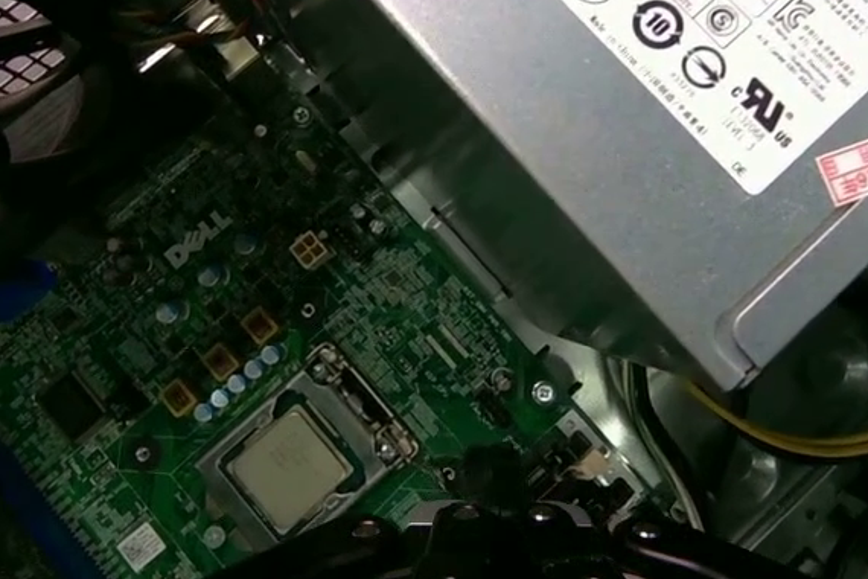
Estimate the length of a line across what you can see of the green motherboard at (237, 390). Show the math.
True size ≈ 15.9 cm
Edge pixels: (68, 525), (428, 239)
Size in pixels = √((428 − 68)² + (525 − 239)²) = 460 px
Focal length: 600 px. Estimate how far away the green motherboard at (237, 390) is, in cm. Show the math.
Depth = focal length × true size ÷ size in pixels = 600 × 15.9 ÷ 460 = 20.7 cm
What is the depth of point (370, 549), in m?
0.092
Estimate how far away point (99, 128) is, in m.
0.158
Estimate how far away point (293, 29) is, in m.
0.185
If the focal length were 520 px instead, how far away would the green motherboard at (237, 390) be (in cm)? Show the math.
Depth = focal length × true size ÷ size in pixels = 520 × 15.9 ÷ 460 = 18.0 cm
